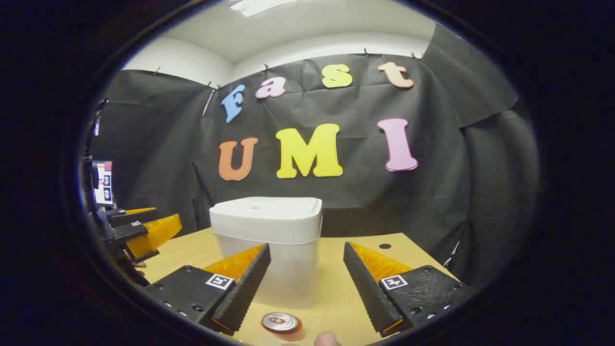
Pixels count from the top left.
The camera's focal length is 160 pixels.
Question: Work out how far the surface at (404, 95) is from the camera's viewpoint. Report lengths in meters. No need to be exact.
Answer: 0.60

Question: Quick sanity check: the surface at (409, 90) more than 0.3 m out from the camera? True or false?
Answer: True.

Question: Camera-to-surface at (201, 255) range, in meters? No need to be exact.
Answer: 0.44

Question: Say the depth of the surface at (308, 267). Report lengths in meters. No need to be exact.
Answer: 0.22

